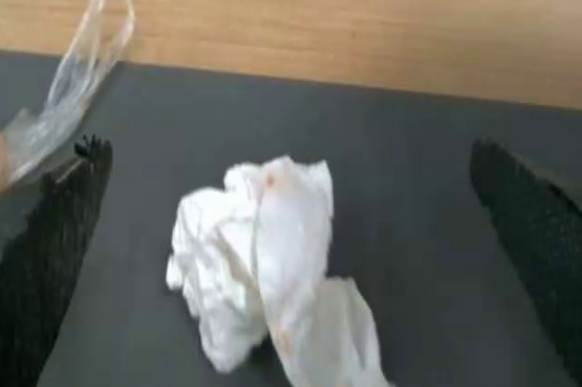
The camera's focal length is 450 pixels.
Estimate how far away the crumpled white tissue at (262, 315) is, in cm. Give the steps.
Physical size: about 4.8 cm
Endpoints: (199, 335), (357, 287)
Apparent size = sqrt((357 - 199)^2 + (335 - 287)^2) = 165 px
Distance from the camera = focal length * physical size / apparent size = 450 * 4.8 / 165 = 13.1 cm
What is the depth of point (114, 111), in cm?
20.7
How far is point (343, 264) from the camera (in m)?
0.17
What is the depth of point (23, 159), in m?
0.19
